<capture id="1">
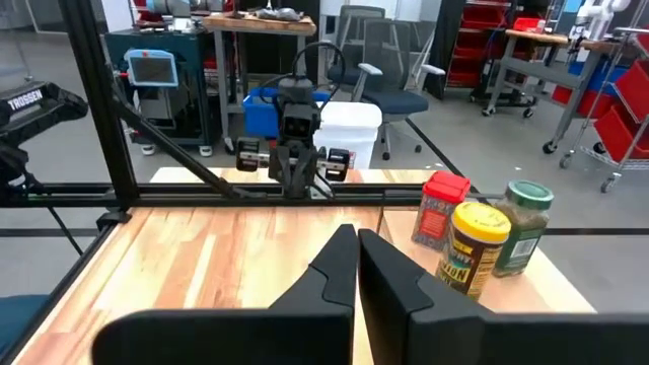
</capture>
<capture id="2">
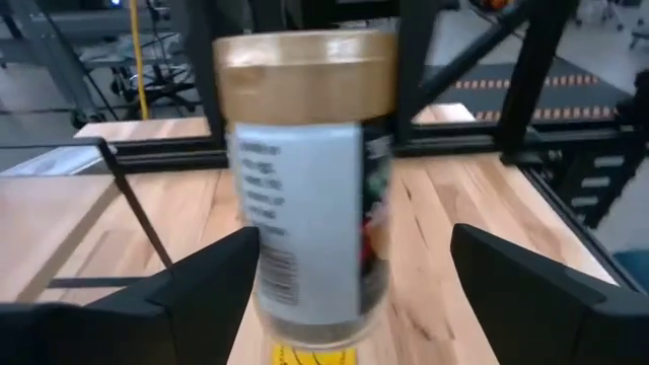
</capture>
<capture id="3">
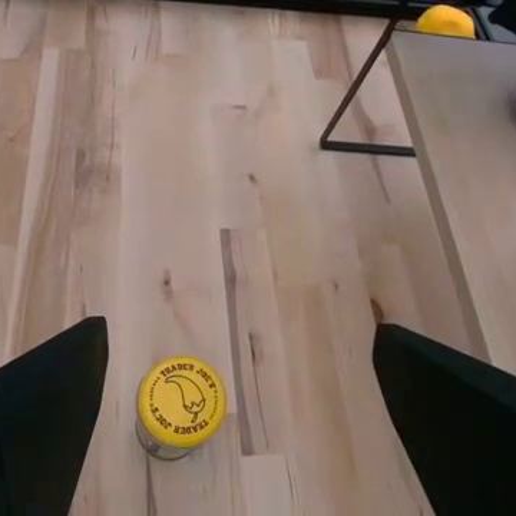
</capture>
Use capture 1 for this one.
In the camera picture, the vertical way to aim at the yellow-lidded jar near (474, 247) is down.
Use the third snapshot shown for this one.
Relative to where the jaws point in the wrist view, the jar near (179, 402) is 10.2 centimetres down.
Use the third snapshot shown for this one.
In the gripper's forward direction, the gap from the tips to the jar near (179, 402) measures 11.1 centimetres.
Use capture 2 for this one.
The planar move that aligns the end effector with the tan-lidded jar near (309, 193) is 1.5 centimetres to the left and 2.1 centimetres up.
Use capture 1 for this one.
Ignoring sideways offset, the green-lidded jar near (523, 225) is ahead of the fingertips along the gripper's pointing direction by 21.2 centimetres.
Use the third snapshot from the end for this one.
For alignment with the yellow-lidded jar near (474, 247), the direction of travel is right.
